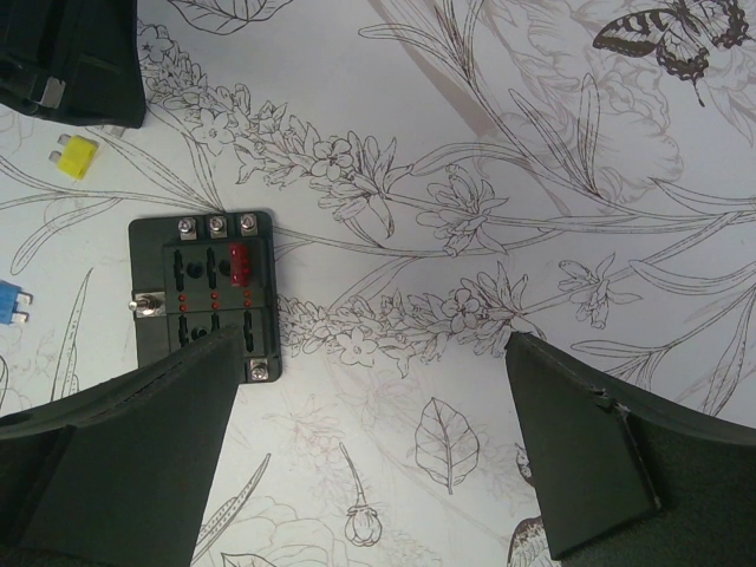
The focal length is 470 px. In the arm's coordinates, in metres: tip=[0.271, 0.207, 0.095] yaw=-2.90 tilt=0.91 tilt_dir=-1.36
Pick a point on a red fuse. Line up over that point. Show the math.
Red fuse: at (240, 253)
Spot straight below the gripper: (365, 326)
Offset right in the picture ≈ -0.055 m
Offset up in the picture ≈ 0.034 m
Picture right, in the arm's axes = (cos(yaw), sin(yaw)) = (cos(-2.90), sin(-2.90)) = (-0.971, -0.239)
Picture up, in the arm's axes = (-sin(yaw), cos(yaw)) = (0.239, -0.971)
Move = offset right × picture right + offset up × picture up = -0.055 × (-0.971, -0.239) + 0.034 × (0.239, -0.971) = (0.062, -0.020) m
Target = tip + move = (0.271, 0.207) + (0.062, -0.020) = (0.333, 0.187) m
Length of the move = √(0.062² + (-0.020)²) = 0.065 m
Lined up already (within 0.02 m)? 0.065 ≥ 0.02, so no
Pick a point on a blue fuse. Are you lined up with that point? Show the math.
Blue fuse: at (12, 295)
Spot straight below the gripper: (365, 326)
Offset right in the picture ≈ -0.177 m
Offset up in the picture ≈ 0.016 m
Picture right, in the arm's axes = (cos(yaw), sin(yaw)) = (cos(-2.90), sin(-2.90)) = (-0.971, -0.239)
Picture up, in the arm's axes = (-sin(yaw), cos(yaw)) = (0.239, -0.971)
Move = offset right × picture right + offset up × picture up = -0.177 × (-0.971, -0.239) + 0.016 × (0.239, -0.971) = (0.176, 0.027) m
Target = tip + move = (0.271, 0.207) + (0.176, 0.027) = (0.447, 0.234) m
Length of the move = √(0.176² + 0.027²) = 0.178 m
Lined up (within 0.02 m)? 0.178 ≥ 0.02, so no
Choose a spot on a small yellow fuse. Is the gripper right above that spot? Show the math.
Small yellow fuse: at (77, 154)
Spot straight below the gripper: (365, 326)
Offset right in the picture ≈ -0.143 m
Offset up in the picture ≈ 0.087 m
Picture right, in the arm's axes = (cos(yaw), sin(yaw)) = (cos(-2.90), sin(-2.90)) = (-0.971, -0.239)
Picture up, in the arm's axes = (-sin(yaw), cos(yaw)) = (0.239, -0.971)
Move = offset right × picture right + offset up × picture up = -0.143 × (-0.971, -0.239) + 0.087 × (0.239, -0.971) = (0.160, -0.050) m
Target = tip + move = (0.271, 0.207) + (0.160, -0.050) = (0.431, 0.157) m
Length of the move = √(0.160² + (-0.050)²) = 0.168 m
Lined up (within 0.02 m)? 0.168 ≥ 0.02, so no
